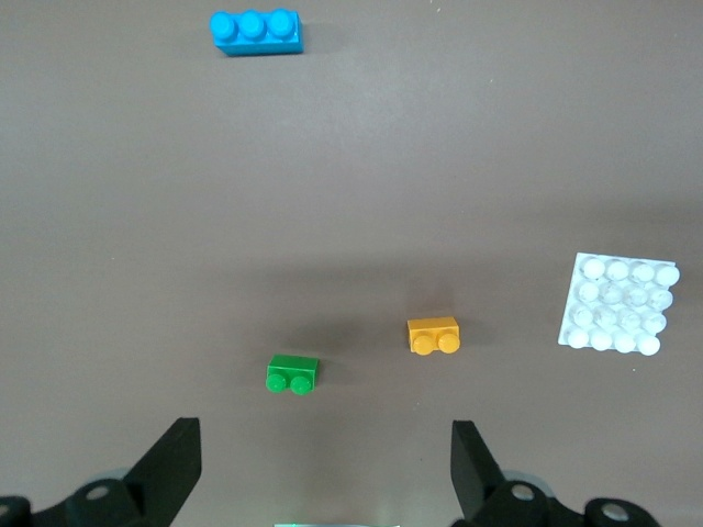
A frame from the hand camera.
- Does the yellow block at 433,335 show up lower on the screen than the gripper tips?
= nope
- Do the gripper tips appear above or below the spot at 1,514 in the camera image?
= above
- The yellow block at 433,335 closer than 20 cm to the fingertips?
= nope
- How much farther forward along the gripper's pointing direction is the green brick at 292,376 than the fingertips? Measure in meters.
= 0.379
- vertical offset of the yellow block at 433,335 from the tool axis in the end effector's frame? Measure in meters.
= down: 0.055
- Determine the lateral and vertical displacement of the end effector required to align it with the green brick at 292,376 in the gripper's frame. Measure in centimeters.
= left: 7.1, then down: 11.1
